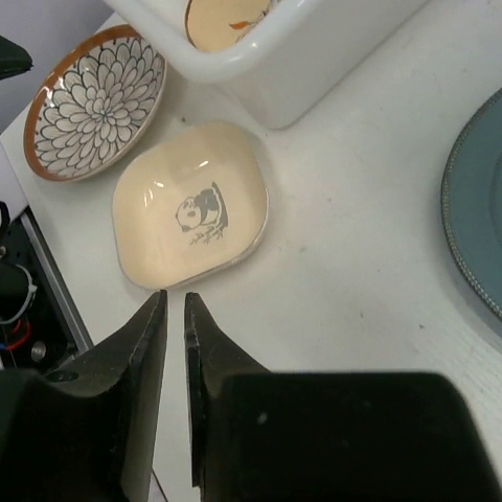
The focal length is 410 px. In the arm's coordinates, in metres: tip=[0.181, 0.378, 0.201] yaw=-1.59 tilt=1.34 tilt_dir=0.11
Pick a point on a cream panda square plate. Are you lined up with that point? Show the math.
Cream panda square plate: at (190, 205)
Going straight down, the gripper lands at: (302, 372)
Offset right in the picture: about -0.087 m
Offset up in the picture: about 0.157 m
Picture right, in the arm's axes = (cos(yaw), sin(yaw)) = (cos(-1.59), sin(-1.59)) = (-0.019, -1.000)
Picture up, in the arm's axes = (-sin(yaw), cos(yaw)) = (1.000, -0.019)
Move = offset right * picture right + offset up * picture up = -0.087 * (-0.019, -1.000) + 0.157 * (1.000, -0.019) = (0.159, 0.084) m
Target = tip + move = (0.181, 0.378) + (0.159, 0.084) = (0.340, 0.462) m
Distance to move = sqrt(0.159^2 + 0.084^2) = 0.180 m
Lined up (within 0.02 m)? 0.180 >= 0.02, so no
